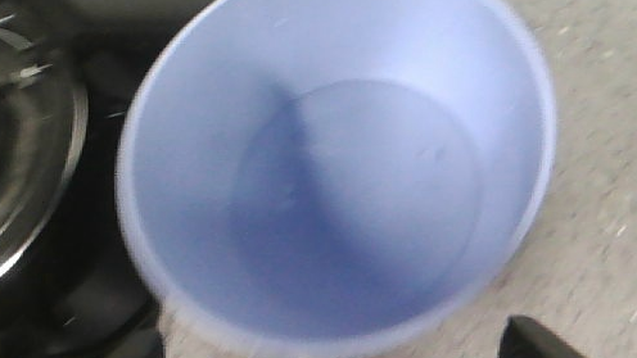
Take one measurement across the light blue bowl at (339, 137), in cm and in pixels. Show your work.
True span ≈ 15.2 cm
Opposite edges: (153, 291), (519, 19)
Span in the image = √((519 - 153)² + (291 - 19)²) = 456 px
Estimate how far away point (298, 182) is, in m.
0.271
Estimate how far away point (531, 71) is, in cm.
21.3
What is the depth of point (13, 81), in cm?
32.8
